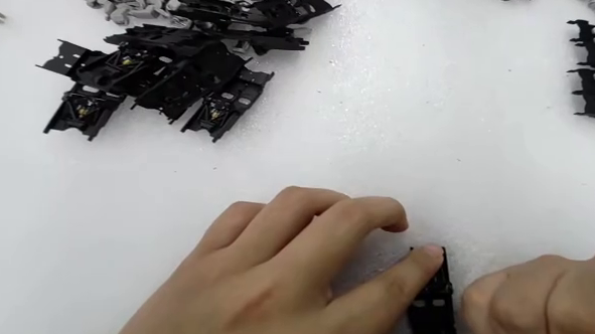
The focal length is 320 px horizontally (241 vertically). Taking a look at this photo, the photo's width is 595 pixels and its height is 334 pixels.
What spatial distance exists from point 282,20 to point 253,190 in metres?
0.12

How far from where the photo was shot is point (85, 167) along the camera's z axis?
18.7 cm

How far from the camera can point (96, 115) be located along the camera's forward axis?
0.18 m

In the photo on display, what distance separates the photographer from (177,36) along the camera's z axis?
16.0cm

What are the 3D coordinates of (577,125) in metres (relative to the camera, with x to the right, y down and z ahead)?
(0.182, -0.034, 0.175)

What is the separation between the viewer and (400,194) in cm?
17.5

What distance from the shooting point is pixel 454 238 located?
0.17 meters

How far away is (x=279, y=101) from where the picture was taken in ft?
0.61

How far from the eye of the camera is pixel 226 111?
0.563ft

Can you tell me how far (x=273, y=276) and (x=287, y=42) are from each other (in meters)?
0.15

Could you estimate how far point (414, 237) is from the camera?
0.17 m

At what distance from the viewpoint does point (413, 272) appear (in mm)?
144

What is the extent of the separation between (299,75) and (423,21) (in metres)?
0.10

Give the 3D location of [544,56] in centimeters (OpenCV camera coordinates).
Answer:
(16.9, -10.0, 18.2)

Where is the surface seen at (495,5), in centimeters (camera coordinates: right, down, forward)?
(13.8, -15.2, 18.7)

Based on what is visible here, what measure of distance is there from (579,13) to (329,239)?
0.28 meters
